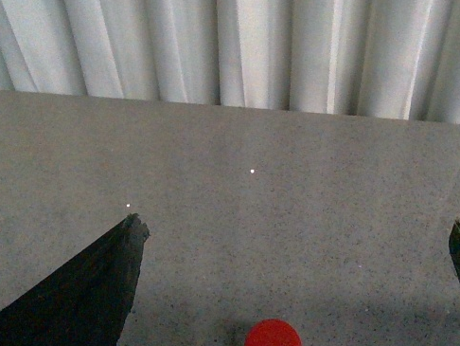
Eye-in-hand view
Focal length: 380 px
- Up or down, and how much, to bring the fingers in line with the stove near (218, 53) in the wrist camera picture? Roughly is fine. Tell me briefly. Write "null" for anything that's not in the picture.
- null
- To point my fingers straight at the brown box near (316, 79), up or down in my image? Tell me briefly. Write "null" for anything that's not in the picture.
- null
- Locate a red round cap with one point. Write "null" for anything that's not in the picture.
- (273, 345)
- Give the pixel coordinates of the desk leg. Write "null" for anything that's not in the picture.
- null
